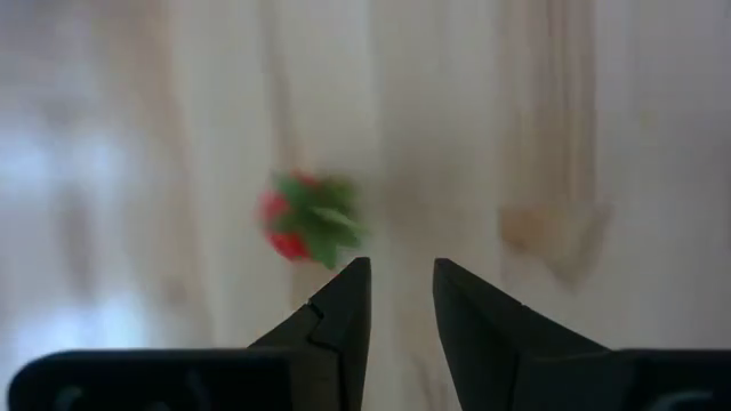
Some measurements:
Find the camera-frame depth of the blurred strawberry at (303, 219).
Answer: Its depth is about 0.191 metres.
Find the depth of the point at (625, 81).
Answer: Its depth is about 0.170 metres.
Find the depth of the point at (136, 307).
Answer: Its depth is about 0.212 metres.
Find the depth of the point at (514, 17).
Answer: Its depth is about 0.171 metres.
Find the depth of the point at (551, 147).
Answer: Its depth is about 0.177 metres.
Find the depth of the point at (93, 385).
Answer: Its depth is about 0.036 metres.
